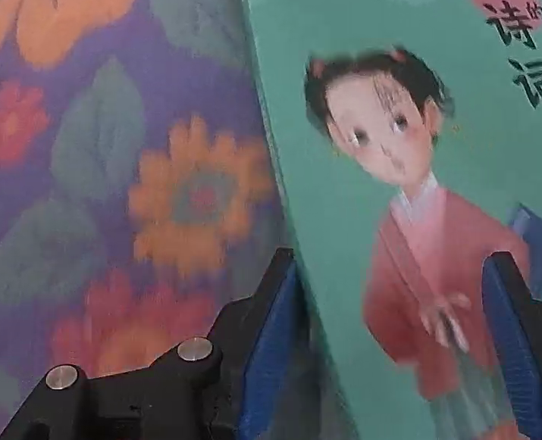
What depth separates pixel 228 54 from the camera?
0.14 m

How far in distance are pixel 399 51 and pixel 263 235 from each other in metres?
0.08

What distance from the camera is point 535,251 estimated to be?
13.4 centimetres

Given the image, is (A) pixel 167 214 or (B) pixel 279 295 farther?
(A) pixel 167 214

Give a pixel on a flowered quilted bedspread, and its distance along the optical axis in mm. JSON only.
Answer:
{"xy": [79, 63], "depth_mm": 131}

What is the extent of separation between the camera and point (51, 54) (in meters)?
0.13

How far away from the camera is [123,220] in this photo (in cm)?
12.1

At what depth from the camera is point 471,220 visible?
133 mm

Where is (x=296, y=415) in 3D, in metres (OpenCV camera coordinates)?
(0.004, 0.051, 0.115)

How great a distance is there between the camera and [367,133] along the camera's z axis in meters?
0.13

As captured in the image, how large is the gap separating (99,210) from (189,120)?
0.04 metres

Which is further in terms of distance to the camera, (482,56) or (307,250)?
(482,56)

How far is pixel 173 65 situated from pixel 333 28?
0.05 m

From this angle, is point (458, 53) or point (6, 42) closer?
point (6, 42)

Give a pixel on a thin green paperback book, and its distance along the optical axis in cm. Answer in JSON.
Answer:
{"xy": [397, 123], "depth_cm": 13.6}

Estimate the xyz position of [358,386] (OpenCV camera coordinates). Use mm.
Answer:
(21, 44, 115)

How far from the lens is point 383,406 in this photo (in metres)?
0.12

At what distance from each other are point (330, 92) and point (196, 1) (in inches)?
2.23

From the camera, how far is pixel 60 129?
4.90 inches
